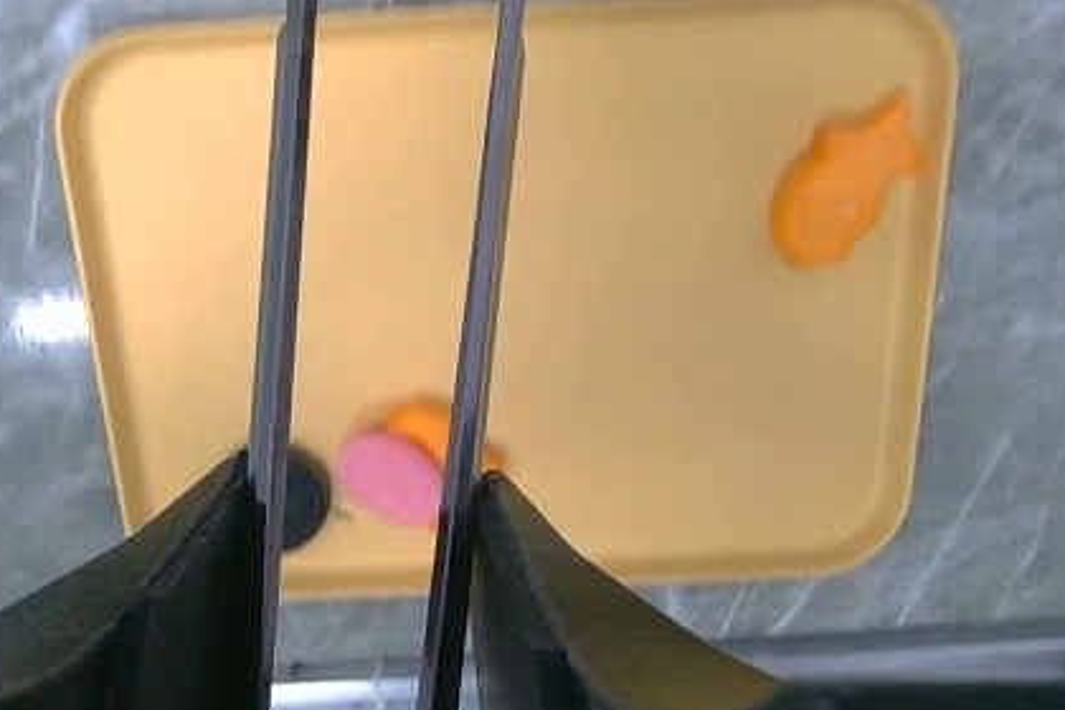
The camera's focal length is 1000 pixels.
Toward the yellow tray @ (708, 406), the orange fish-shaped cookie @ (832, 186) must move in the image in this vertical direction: down.
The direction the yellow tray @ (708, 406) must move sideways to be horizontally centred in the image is left.
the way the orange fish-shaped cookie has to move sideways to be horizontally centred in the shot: left.
